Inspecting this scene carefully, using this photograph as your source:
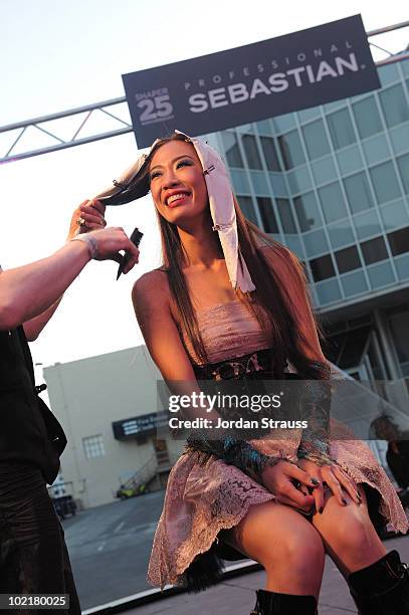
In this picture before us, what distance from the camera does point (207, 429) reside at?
84.6 inches

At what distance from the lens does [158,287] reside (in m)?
2.38

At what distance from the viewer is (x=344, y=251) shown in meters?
27.1

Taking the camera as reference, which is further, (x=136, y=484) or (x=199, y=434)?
(x=136, y=484)

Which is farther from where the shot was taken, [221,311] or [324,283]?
[324,283]

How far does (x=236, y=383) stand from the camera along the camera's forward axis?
88.4 inches

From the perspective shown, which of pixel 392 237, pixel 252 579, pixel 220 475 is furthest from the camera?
pixel 392 237

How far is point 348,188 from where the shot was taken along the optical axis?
2711cm

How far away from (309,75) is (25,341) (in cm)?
687

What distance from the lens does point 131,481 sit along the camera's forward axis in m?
37.7

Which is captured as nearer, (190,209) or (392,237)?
(190,209)

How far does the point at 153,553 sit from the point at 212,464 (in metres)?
0.32

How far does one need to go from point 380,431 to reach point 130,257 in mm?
6493

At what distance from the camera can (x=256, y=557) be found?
195cm

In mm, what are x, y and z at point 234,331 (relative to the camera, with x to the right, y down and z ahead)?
(82, 64, 2311)

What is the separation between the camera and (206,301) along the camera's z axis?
2.38 m

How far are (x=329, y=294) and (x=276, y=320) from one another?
25.4 metres

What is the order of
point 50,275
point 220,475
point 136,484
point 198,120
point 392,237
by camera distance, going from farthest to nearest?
point 136,484 > point 392,237 > point 198,120 > point 220,475 > point 50,275

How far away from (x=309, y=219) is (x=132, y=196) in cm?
2571

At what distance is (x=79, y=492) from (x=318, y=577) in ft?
115

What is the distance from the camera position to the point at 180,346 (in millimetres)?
2277

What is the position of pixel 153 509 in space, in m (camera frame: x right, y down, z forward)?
(-1.44, 5.68, 23.80)

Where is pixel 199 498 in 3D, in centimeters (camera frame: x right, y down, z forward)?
(-1, 47, 207)
